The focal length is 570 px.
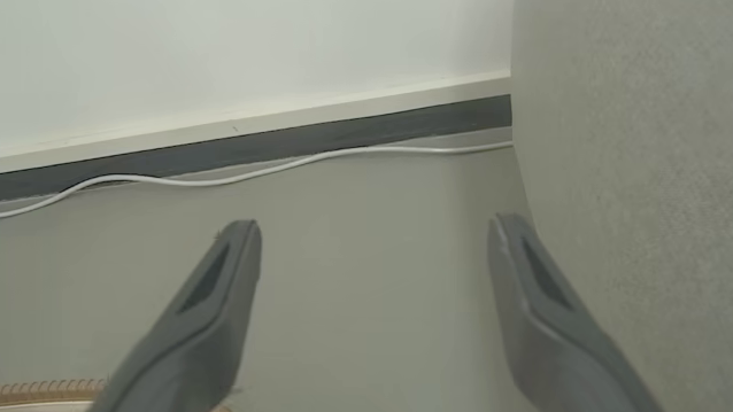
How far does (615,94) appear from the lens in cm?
22.0

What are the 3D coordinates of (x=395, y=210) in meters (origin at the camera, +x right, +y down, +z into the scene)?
(0.028, 0.005, 0.589)

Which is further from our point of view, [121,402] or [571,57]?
[571,57]

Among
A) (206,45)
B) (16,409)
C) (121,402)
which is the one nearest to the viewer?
(121,402)

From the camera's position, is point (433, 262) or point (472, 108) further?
point (472, 108)

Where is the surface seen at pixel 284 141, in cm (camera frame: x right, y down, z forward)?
(-9.9, -7.6, 66.4)

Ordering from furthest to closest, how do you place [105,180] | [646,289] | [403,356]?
[105,180] > [403,356] > [646,289]

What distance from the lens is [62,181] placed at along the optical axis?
706 millimetres

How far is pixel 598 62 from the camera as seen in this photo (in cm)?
23.6

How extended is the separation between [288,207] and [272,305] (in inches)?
5.07

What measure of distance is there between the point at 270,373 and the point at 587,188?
329 millimetres

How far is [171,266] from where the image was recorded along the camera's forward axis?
0.592 m

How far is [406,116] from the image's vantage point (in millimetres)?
642

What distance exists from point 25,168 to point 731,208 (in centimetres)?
74.1

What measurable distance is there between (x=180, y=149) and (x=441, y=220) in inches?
12.70

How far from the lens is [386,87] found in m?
0.622

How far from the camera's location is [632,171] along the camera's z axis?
0.674ft

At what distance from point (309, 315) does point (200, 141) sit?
26.4 cm

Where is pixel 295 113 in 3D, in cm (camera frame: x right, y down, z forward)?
(-8.2, -10.5, 63.4)

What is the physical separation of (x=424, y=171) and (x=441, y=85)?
0.096 metres

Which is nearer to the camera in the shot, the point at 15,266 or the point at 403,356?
the point at 403,356

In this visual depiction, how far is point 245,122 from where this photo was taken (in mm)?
641

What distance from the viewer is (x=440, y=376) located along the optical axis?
0.452 meters
